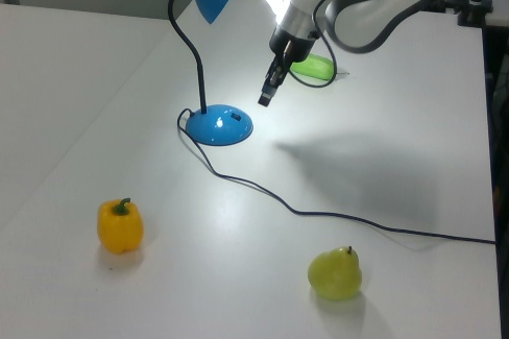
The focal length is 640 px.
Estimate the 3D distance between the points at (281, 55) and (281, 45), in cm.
1.9
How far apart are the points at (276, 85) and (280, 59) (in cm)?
4.4
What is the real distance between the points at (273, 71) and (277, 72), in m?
0.008
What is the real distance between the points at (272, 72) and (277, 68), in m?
0.014
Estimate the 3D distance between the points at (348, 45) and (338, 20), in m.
0.042
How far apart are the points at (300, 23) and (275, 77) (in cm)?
11.4
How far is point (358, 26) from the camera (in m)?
0.943
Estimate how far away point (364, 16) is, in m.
0.935
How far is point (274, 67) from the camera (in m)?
1.140
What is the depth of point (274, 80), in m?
1.141
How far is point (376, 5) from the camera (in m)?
0.927
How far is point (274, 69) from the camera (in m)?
1.141
